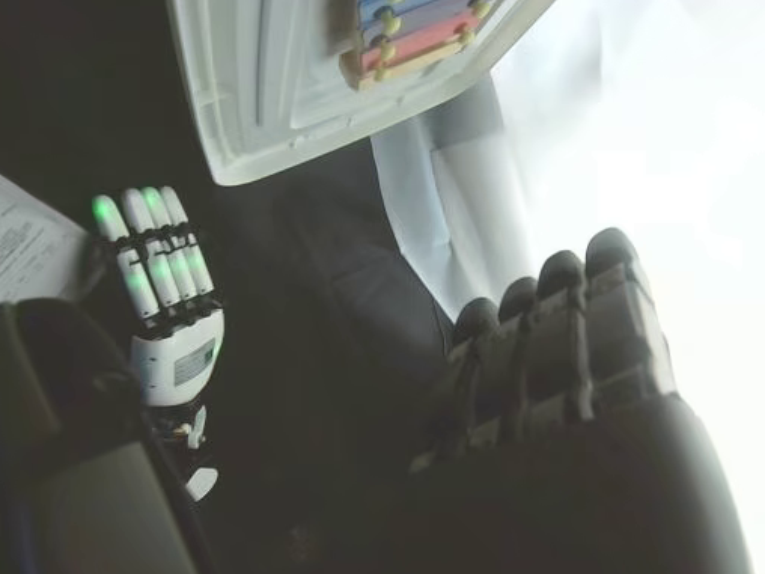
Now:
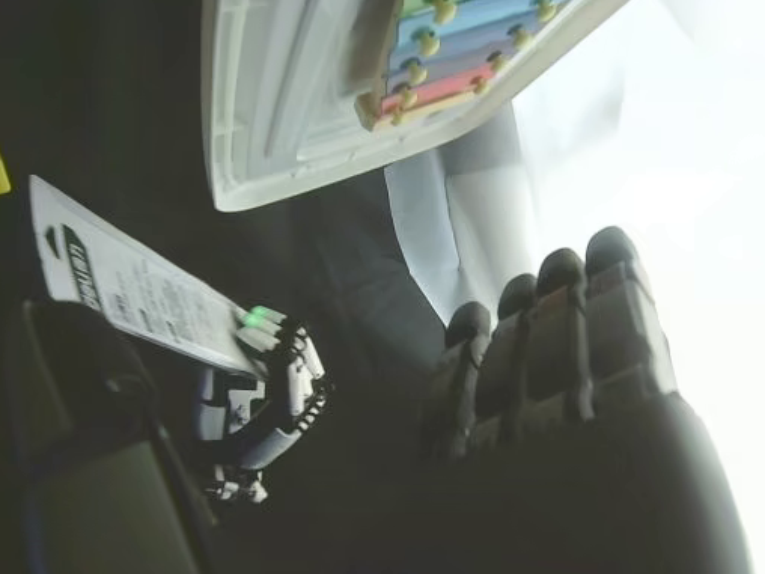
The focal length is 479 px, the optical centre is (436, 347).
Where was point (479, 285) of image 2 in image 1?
[471, 262]
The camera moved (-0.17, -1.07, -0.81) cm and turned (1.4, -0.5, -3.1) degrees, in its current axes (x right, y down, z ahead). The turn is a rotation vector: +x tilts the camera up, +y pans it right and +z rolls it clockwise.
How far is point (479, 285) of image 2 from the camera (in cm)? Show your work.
Match in image 1: (471, 262)
Lens distortion: small
Corrected for the turn = (471, 262) rotated by (-1.4, 0.5, 3.1) degrees = (479, 276)
Disparity in y = 276 - 285 = -9 px, too small to triangulate
Estimated depth ≈ 55.1 cm
